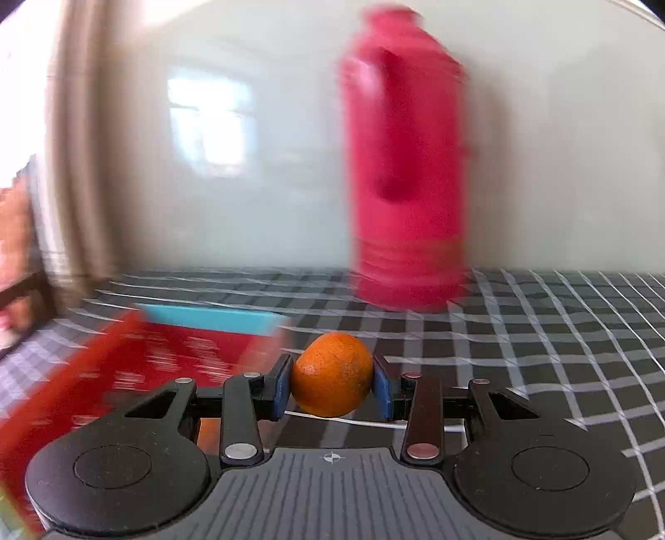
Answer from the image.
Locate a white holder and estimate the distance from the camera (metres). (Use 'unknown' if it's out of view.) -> unknown
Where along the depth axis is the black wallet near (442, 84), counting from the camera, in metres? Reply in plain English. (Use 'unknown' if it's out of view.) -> unknown
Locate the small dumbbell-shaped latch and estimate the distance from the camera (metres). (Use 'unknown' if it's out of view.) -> unknown
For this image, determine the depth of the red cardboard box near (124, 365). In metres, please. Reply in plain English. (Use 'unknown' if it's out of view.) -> Looking through the camera, the red cardboard box near (124, 365) is about 0.243 m away.
